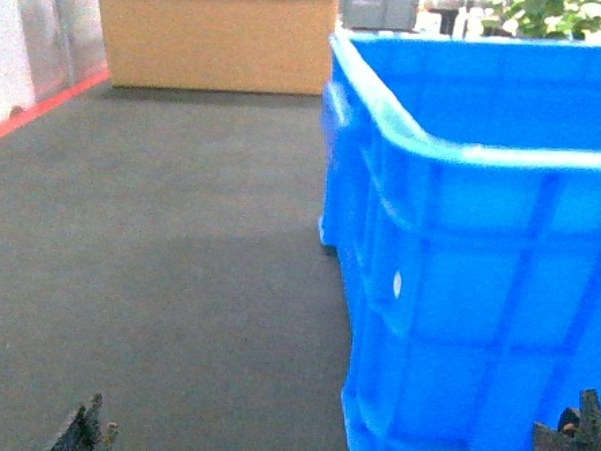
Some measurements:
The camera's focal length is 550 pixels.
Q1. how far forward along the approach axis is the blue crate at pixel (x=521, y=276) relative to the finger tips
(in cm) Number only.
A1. 9.9

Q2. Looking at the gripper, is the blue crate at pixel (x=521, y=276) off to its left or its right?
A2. right

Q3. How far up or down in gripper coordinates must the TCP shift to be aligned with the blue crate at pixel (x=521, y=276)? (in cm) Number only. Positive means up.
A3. -2.0

